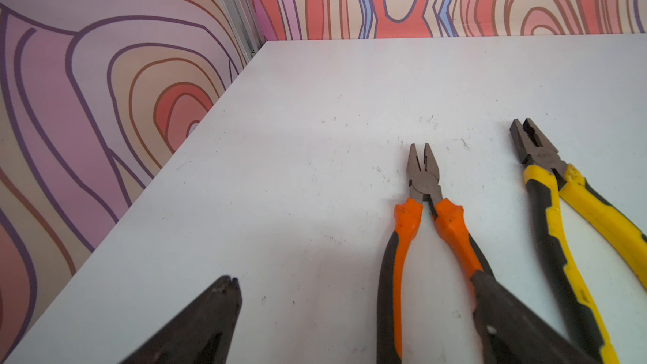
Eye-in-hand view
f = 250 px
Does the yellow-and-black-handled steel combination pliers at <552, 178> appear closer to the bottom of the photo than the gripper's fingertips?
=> no
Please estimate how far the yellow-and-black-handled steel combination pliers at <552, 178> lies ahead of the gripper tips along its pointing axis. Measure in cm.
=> approximately 9 cm
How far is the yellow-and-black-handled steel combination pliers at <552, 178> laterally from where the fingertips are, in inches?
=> 6 in right
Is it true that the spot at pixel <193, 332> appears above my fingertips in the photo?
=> no
